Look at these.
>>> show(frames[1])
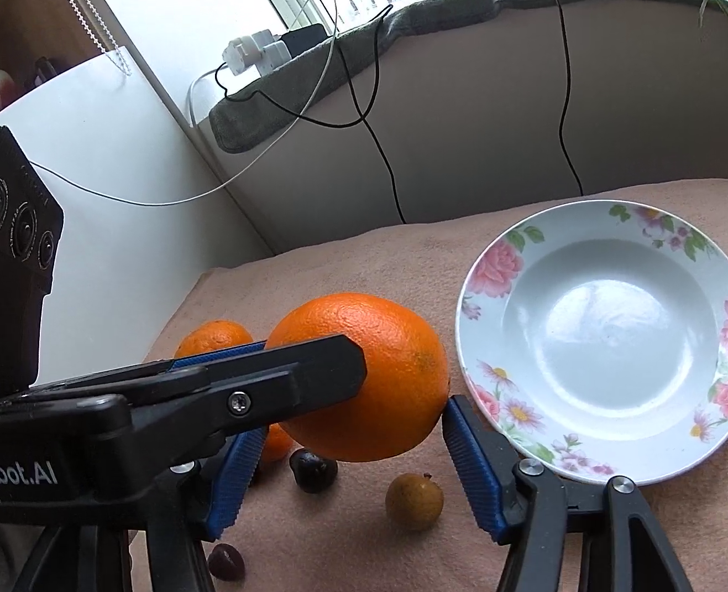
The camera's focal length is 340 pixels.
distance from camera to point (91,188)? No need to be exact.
Point (91,188) sits about 301 millimetres away.
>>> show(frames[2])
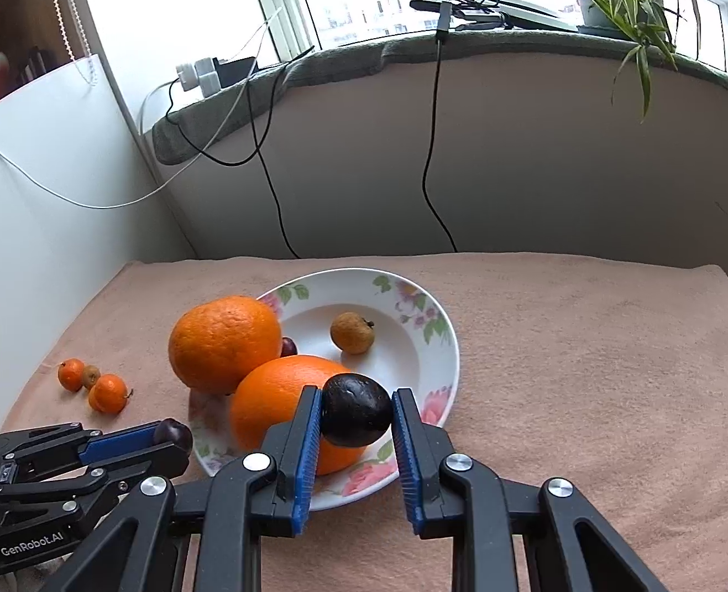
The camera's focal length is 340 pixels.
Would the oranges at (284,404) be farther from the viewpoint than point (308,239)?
No.
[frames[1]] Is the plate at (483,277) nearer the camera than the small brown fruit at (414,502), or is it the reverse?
The small brown fruit is closer.
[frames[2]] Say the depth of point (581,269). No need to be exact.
244 millimetres from the camera.
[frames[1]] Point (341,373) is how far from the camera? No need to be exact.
Its depth is about 90 millimetres.
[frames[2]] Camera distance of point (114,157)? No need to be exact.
The camera is 436 millimetres from point (114,157).
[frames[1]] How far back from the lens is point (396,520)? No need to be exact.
Roughly 128 millimetres.
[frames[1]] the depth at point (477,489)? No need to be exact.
About 77 millimetres from the camera.
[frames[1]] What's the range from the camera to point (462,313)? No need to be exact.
It's 175 millimetres away.
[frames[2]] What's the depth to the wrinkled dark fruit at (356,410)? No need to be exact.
Approximately 109 millimetres.
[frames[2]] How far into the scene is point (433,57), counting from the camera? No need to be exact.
Roughly 293 millimetres.
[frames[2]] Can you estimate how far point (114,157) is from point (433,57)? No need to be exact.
About 523 millimetres apart.
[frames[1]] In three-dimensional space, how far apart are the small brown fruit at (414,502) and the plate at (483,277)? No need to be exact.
Somewhere around 127 millimetres.
